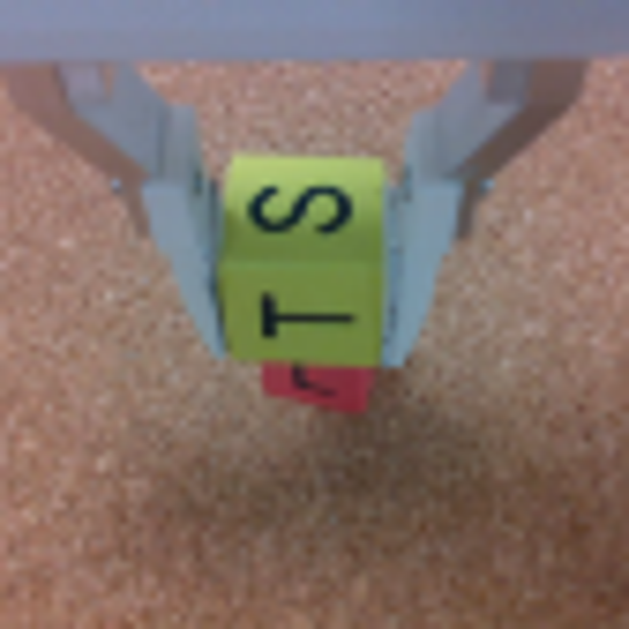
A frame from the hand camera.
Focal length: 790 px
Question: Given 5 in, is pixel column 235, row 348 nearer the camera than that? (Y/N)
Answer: N.

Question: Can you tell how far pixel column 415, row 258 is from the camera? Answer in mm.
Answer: Approx. 157 mm.

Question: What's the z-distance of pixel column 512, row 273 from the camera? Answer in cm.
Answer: Approx. 28.6 cm.

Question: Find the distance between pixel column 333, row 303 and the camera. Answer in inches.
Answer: Approx. 6.6 in.

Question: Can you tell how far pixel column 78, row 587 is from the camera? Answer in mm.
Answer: Approx. 220 mm.

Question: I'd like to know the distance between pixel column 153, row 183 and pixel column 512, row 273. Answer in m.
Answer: Approx. 0.177 m.

